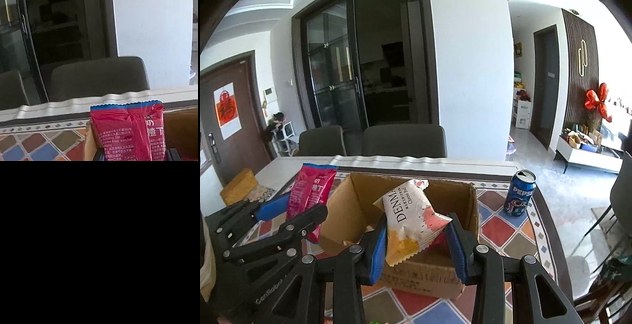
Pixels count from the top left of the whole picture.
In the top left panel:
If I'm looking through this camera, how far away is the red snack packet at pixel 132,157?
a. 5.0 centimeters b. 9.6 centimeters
b. 9.6 centimeters
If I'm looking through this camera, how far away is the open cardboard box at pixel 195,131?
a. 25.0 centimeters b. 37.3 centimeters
a. 25.0 centimeters
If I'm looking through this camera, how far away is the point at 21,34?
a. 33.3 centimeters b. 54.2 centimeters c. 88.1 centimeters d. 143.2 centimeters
d. 143.2 centimeters
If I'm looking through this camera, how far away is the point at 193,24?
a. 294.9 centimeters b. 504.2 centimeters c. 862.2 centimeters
a. 294.9 centimeters
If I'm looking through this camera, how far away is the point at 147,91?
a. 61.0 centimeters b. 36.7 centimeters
a. 61.0 centimeters
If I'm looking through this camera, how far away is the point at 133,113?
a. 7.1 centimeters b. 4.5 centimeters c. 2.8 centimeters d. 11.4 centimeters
d. 11.4 centimeters
